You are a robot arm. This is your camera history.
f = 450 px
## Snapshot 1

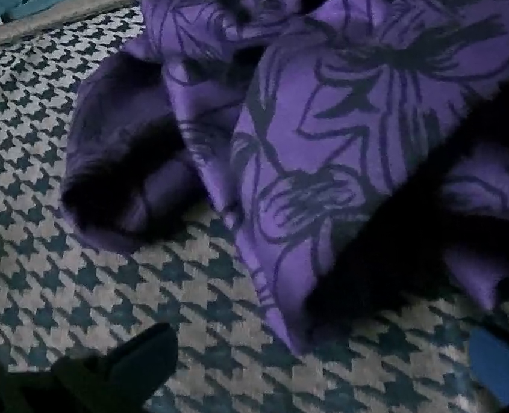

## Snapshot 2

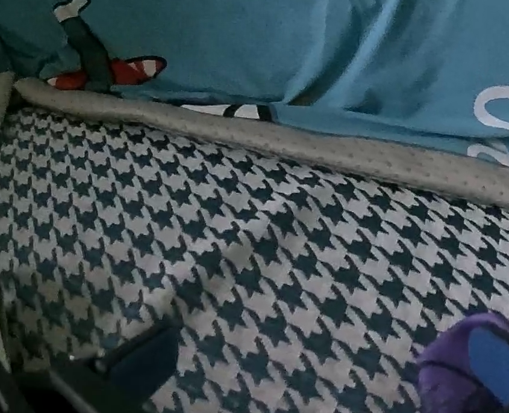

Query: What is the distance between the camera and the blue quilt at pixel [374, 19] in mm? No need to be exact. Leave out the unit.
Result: 282
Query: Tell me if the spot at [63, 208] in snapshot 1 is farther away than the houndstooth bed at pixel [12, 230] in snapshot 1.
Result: No
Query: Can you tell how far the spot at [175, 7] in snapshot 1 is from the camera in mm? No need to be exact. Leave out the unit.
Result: 242
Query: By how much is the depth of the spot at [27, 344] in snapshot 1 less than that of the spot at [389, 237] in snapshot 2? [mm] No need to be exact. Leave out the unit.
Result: 49
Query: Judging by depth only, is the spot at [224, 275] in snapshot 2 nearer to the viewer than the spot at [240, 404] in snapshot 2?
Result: No
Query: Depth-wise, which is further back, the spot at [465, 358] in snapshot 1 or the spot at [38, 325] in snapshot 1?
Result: spot at [38, 325] in snapshot 1
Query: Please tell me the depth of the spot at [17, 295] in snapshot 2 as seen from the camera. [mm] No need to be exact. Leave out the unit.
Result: 243
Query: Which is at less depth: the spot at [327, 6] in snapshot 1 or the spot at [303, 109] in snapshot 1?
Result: spot at [303, 109] in snapshot 1
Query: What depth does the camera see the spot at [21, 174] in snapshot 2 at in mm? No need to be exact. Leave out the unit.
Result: 323
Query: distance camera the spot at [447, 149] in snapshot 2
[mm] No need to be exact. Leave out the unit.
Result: 282
